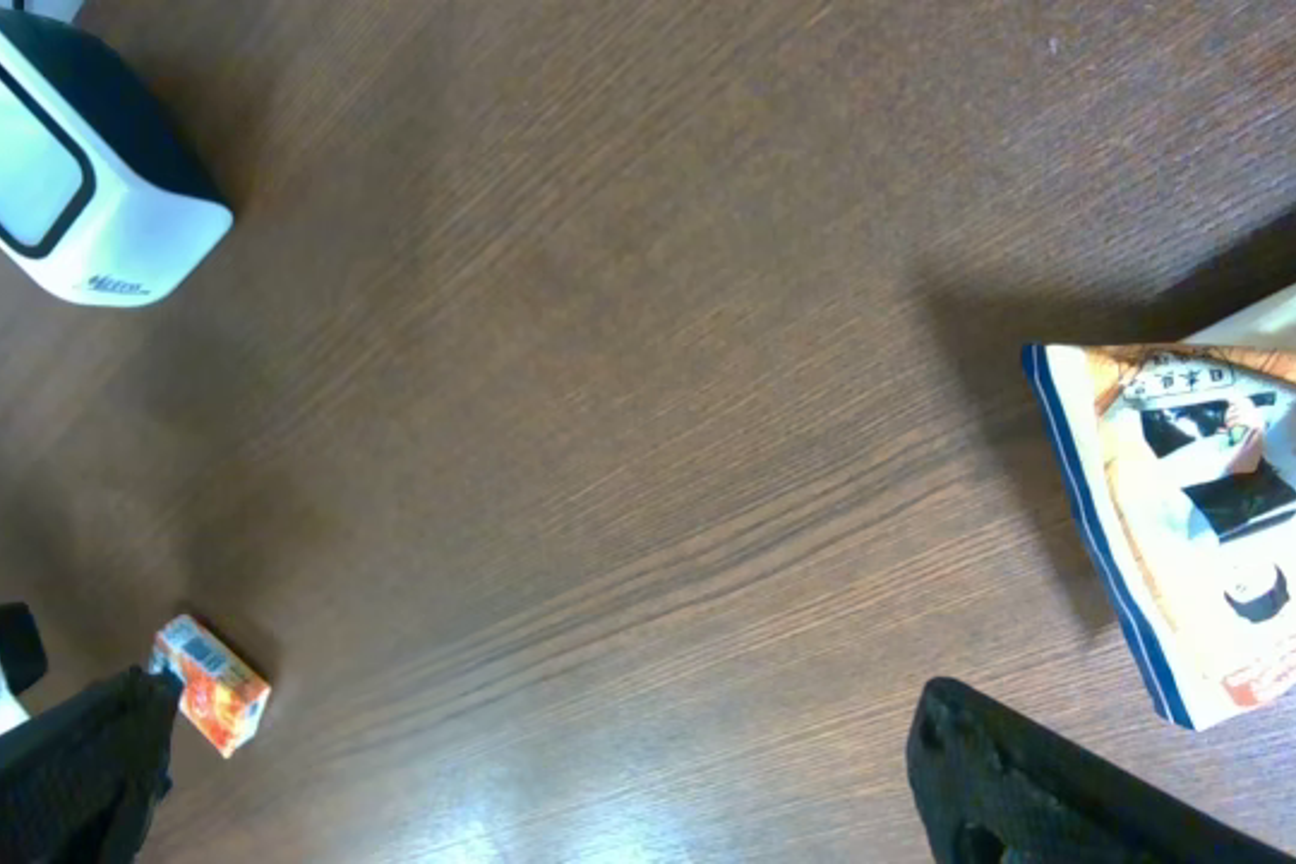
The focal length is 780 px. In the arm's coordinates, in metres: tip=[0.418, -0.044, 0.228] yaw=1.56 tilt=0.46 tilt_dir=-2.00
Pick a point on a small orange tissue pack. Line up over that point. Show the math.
Small orange tissue pack: pixel (224, 697)
Spot straight below the gripper: (787, 386)
Gap right in the picture ≈ -0.298 m
Gap up in the picture ≈ -0.206 m
Picture right, in the arm's axes = (cos(yaw), sin(yaw)) = (cos(1.56), sin(1.56)) = (0.011, 1.000)
Picture up, in the arm's axes = (-sin(yaw), cos(yaw)) = (-1.000, 0.011)
Move = gap right × picture right + gap up × picture up = -0.298 × (0.011, 1.000) + (-0.206) × (-1.000, 0.011) = (0.203, -0.300) m
Goal = tip + move = (0.418, -0.044) + (0.203, -0.300) = (0.621, -0.344) m
Length of the move = √(0.203² + (-0.300)²) = 0.362 m
Lined up to begin with (within 0.02 m)? 0.362 ≥ 0.02, so no
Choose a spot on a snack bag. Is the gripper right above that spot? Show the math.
Snack bag: pixel (1179, 418)
Spot straight below the gripper: (787, 386)
Gap right in the picture ≈ 0.110 m
Gap up in the picture ≈ 0.009 m (as if seen from straight overhead; perspective puts the point's pixel below the landing spot)
Picture right, in the arm's axes = (cos(yaw), sin(yaw)) = (cos(1.56), sin(1.56)) = (0.011, 1.000)
Picture up, in the arm's axes = (-sin(yaw), cos(yaw)) = (-1.000, 0.011)
Move = gap right × picture right + gap up × picture up = 0.110 × (0.011, 1.000) + 0.009 × (-1.000, 0.011) = (-0.008, 0.110) m
Goal = tip + move = (0.418, -0.044) + (-0.008, 0.110) = (0.410, 0.066) m
Length of the move = √((-0.008)² + 0.110²) = 0.110 m
Lined up (within 0.02 m)? 0.110 ≥ 0.02, so no
